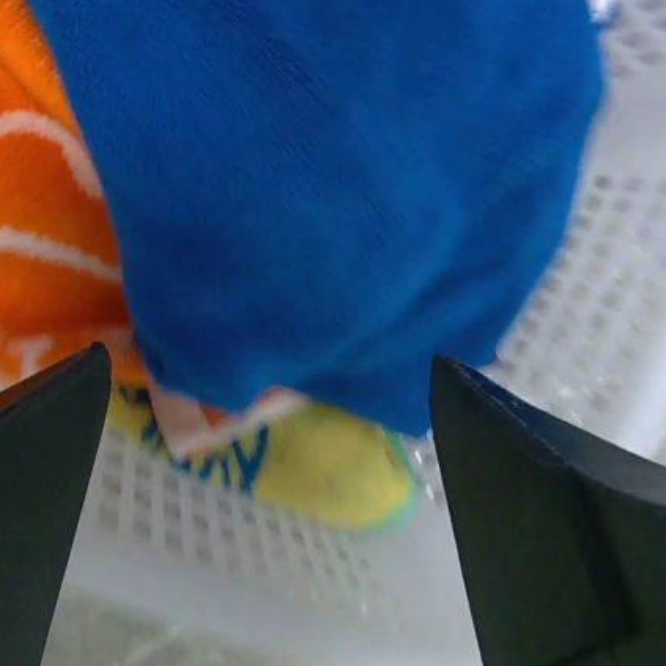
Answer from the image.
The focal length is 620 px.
the blue towel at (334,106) lateral side vs the fingertips: Right
forward TCP travel left to the blue towel: 5.7 cm
